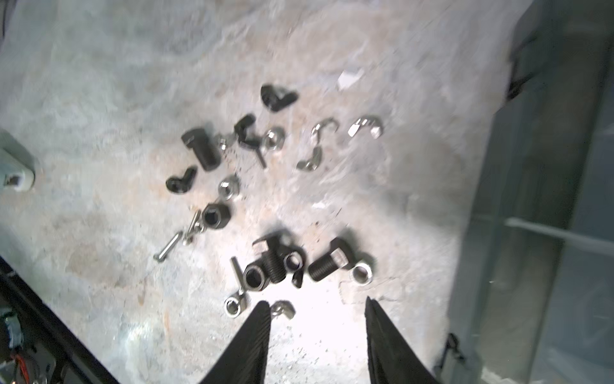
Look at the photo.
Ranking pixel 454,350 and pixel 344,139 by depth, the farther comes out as pixel 344,139.
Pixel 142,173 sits 25.8 cm from the camera.
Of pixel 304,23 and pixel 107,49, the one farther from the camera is pixel 107,49.
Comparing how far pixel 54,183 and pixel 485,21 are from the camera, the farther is pixel 54,183.
